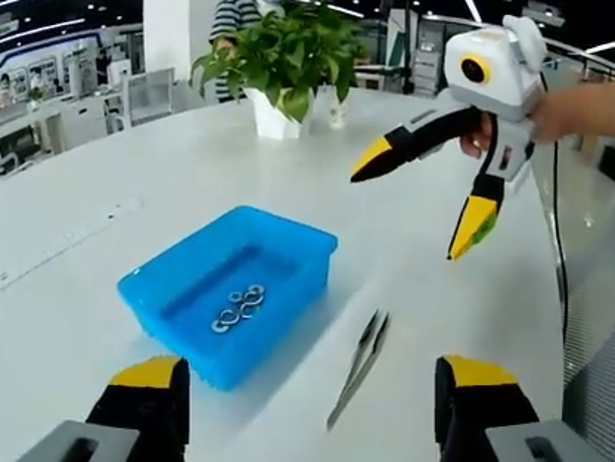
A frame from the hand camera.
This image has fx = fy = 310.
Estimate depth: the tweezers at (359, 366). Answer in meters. The depth is 0.227 m.
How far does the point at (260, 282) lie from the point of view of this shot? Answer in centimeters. Close to 30.6 cm.
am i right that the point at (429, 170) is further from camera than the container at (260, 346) yes
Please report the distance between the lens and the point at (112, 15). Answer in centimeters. Approximately 381.1 cm.
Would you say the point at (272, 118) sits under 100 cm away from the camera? yes
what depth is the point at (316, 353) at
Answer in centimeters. Roughly 23.9 cm from the viewpoint.
